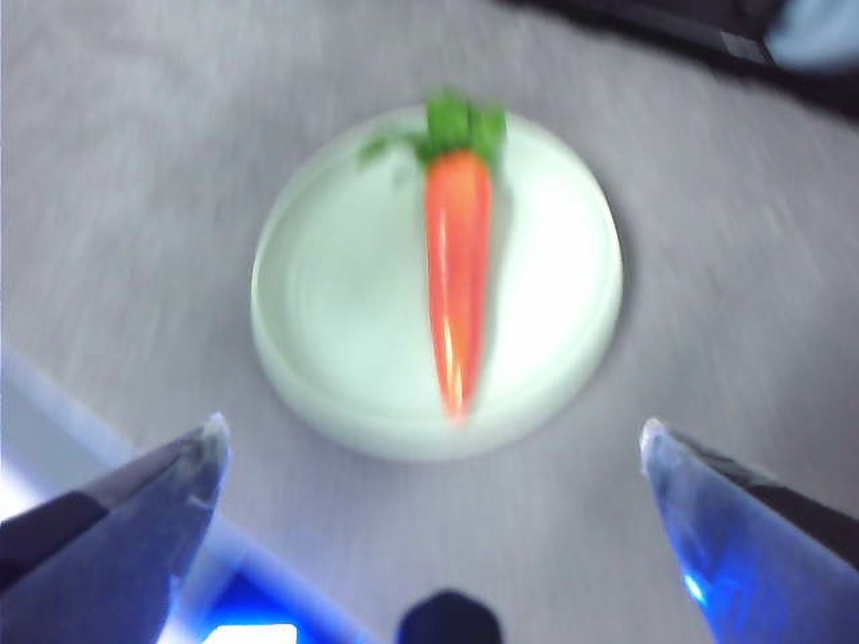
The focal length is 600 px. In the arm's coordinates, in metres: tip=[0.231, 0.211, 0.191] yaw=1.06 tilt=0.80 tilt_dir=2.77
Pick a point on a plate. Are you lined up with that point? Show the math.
Plate: at (338, 285)
Spot straight below the gripper: (490, 522)
Gap right in the image ≈ -0.085 m
Gap up in the image ≈ 0.133 m
Image right, in the arm's axes = (cos(yaw), sin(yaw)) = (cos(1.06), sin(1.06)) = (0.489, 0.872)
Image up, in the arm's axes = (-sin(yaw), cos(yaw)) = (-0.872, 0.489)
Move = gap right · image right + gap up · image up = -0.085 · (0.489, 0.872) + 0.133 · (-0.872, 0.489) = (-0.158, -0.009) m
New position = tip + move = (0.231, 0.211) + (-0.158, -0.009) = (0.073, 0.202) m
Length of the move = √((-0.158)² + (-0.009)²) = 0.158 m
Lined up (within 0.02 m)? 0.158 ≥ 0.02, so no
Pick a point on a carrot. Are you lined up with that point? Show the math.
Carrot: at (458, 148)
Spot straight below the gripper: (490, 522)
Gap right in the image ≈ -0.009 m
Gap up in the image ≈ 0.192 m
Image right, in the arm's axes = (cos(yaw), sin(yaw)) = (cos(1.06), sin(1.06)) = (0.489, 0.872)
Image up, in the arm's axes = (-sin(yaw), cos(yaw)) = (-0.872, 0.489)
Move = gap right · image right + gap up · image up = -0.009 · (0.489, 0.872) + 0.192 · (-0.872, 0.489) = (-0.172, 0.086) m
New position = tip + move = (0.231, 0.211) + (-0.172, 0.086) = (0.059, 0.297) m
Length of the move = √((-0.172)² + 0.086²) = 0.192 m
Lined up (within 0.02 m)? 0.192 ≥ 0.02, so no
